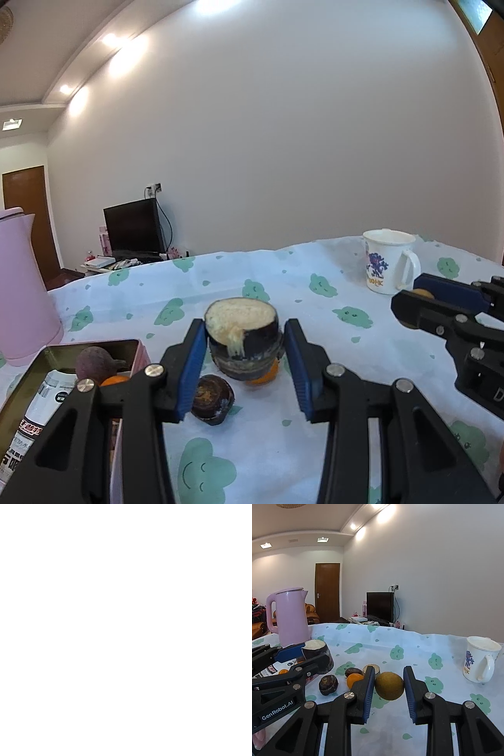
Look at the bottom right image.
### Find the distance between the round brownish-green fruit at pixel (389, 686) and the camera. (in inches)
4.1 inches

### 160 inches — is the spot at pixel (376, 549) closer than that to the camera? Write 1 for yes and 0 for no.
1

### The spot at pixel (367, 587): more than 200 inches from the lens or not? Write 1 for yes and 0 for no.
0

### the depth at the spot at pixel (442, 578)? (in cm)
124.7 centimeters

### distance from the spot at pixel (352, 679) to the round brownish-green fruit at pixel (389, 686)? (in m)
0.158 meters

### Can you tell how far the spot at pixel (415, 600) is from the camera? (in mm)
1628 millimeters

